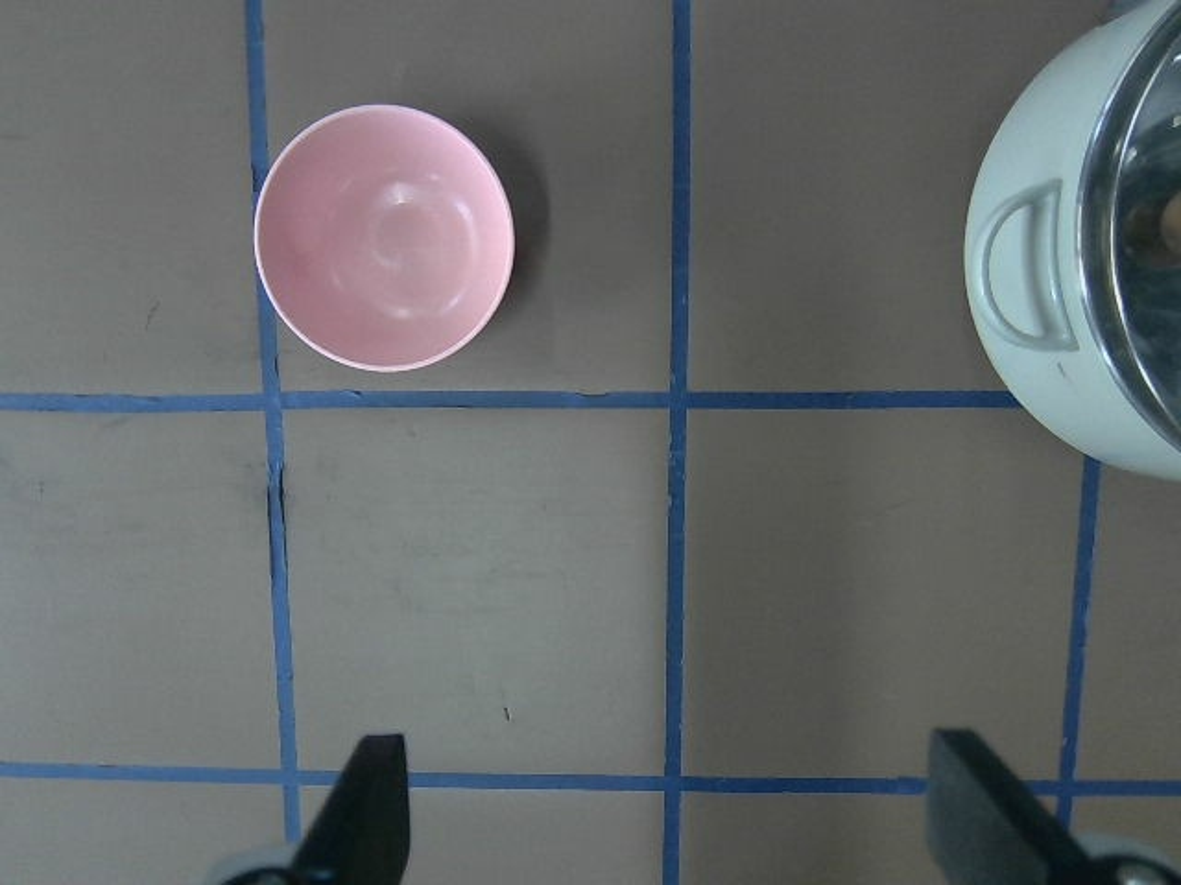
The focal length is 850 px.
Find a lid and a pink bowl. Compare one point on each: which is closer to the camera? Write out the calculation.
Lid: at (1141, 216), depth ~ 42.6 cm
Pink bowl: at (382, 220), depth ~ 48.1 cm
Compare the depths: 42.6 < 48.1
Answer: lid
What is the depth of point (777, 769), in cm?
52.3
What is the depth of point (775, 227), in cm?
48.2
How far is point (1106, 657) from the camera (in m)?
0.506
